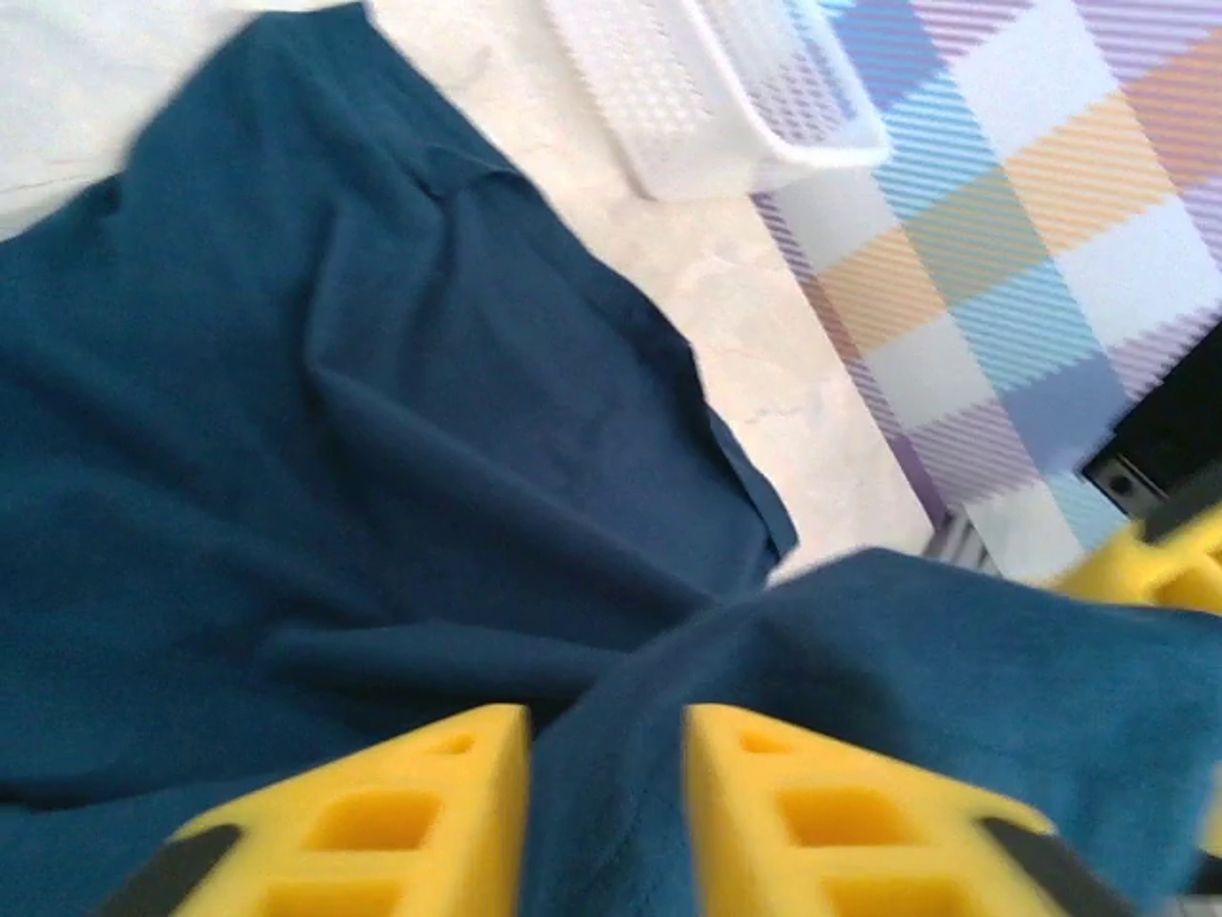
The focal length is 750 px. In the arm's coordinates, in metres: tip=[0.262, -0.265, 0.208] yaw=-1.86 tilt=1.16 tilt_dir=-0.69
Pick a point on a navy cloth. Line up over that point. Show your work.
Navy cloth: at (363, 467)
Going straight down, the gripper lands at: (193, 837)
Offset right in the picture: about 0.025 m
Offset up in the picture: about 0.122 m
Picture right, in the arm's axes = (cos(yaw), sin(yaw)) = (cos(-1.86), sin(-1.86)) = (-0.285, -0.958)
Picture up, in the arm's axes = (-sin(yaw), cos(yaw)) = (0.958, -0.285)
Move = offset right * picture right + offset up * picture up = 0.025 * (-0.285, -0.958) + 0.122 * (0.958, -0.285) = (0.110, -0.059) m
Target = tip + move = (0.262, -0.265) + (0.110, -0.059) = (0.372, -0.324) m
Distance to move = sqrt(0.110^2 + (-0.059)^2) = 0.125 m
Lined up before moving (within 0.02 m)? 0.125 >= 0.02, so no
